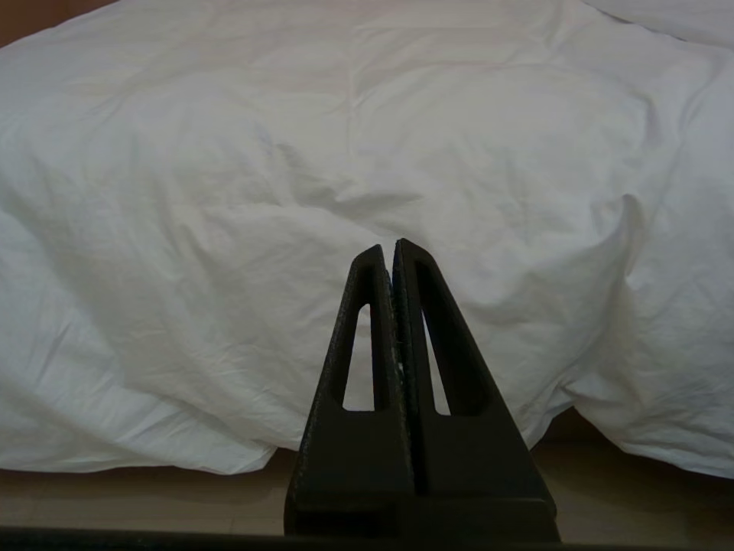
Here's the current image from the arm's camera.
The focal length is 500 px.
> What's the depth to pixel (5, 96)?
Roughly 0.602 m.
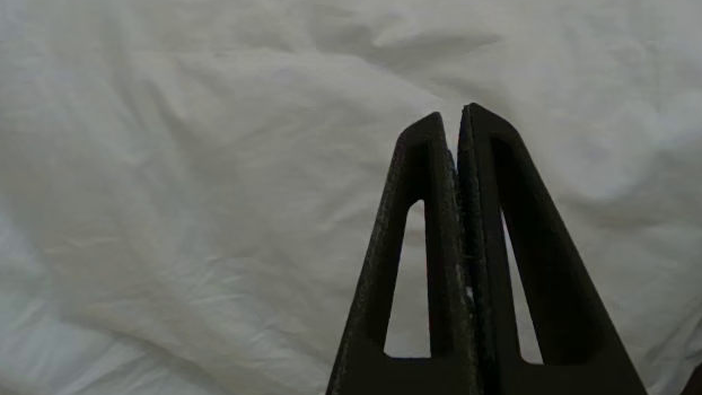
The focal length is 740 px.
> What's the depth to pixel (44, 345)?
Roughly 0.615 m.
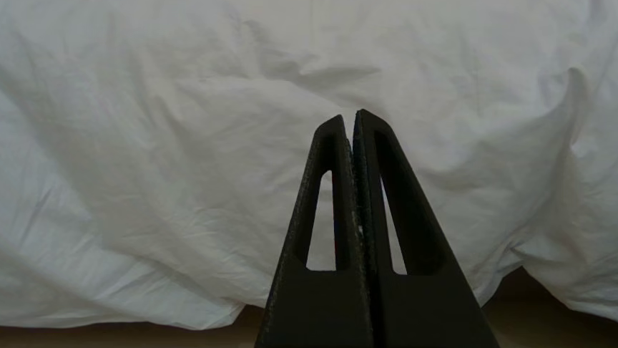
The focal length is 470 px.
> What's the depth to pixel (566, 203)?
Roughly 0.547 m.
